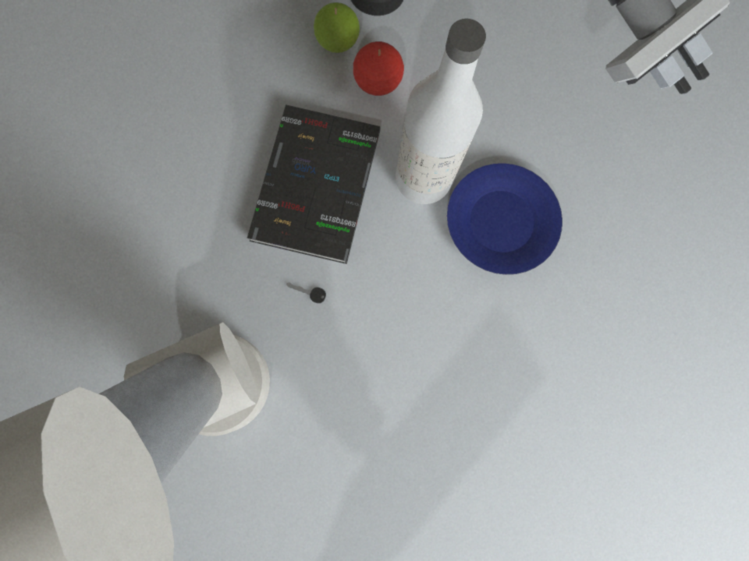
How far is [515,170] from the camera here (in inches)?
28.21

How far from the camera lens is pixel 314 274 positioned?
2.295 feet

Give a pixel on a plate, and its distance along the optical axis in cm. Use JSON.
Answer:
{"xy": [504, 219], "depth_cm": 71.6}

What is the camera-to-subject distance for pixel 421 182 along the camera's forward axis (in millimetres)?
650

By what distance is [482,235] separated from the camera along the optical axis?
0.711 meters

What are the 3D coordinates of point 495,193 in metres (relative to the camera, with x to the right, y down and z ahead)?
(0.160, -0.116, 0.723)

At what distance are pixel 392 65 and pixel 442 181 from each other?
17.5cm

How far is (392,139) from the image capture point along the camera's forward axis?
738mm

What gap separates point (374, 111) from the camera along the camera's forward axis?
745 mm

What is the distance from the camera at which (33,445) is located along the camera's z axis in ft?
0.595

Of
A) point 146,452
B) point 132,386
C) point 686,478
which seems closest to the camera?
point 146,452

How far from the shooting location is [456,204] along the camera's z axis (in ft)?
2.319

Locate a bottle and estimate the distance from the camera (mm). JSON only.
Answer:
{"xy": [441, 118], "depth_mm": 516}

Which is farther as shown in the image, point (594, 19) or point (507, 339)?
point (594, 19)

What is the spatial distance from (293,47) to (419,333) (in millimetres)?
434

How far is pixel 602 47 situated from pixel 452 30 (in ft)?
1.473

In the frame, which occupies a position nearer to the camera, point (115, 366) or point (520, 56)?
point (115, 366)

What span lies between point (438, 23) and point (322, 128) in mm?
236

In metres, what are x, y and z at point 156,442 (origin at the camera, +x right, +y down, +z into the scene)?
(-0.124, 0.093, 0.310)
